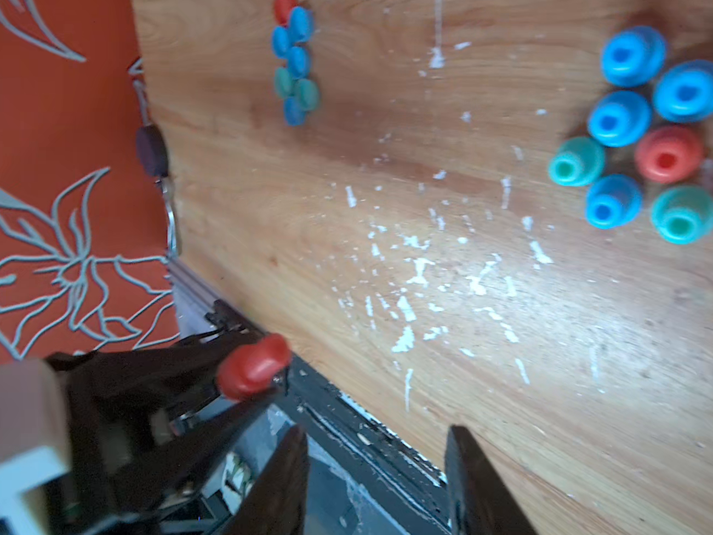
Horizontal and vertical move so the jaws point at the red cap at column 668, row 157?
a. left: 12.9 centimetres, up: 4.5 centimetres b. right: 12.9 centimetres, down: 4.5 centimetres c. right: 12.9 centimetres, up: 4.5 centimetres d. left: 12.9 centimetres, down: 4.5 centimetres
c
What is the depth gap between the gripper fingertips and the red cap at column 668, row 157, along the approach direction only?
a. 2.5 centimetres b. 5.1 centimetres c. 1.3 centimetres d. 10.2 centimetres
d
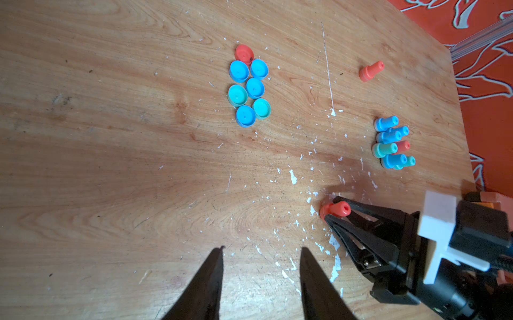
Horizontal and vertical move so the jaws point at the small red cap at column 244, row 55?
a. left: 2.0 centimetres, up: 9.1 centimetres b. left: 2.0 centimetres, down: 9.1 centimetres c. right: 2.0 centimetres, up: 9.1 centimetres d. right: 2.0 centimetres, down: 9.1 centimetres
a
What is the depth gap between the gripper fingertips and the small red cap at column 244, row 55, along the approach direction only?
a. 14.9 centimetres b. 22.4 centimetres
b
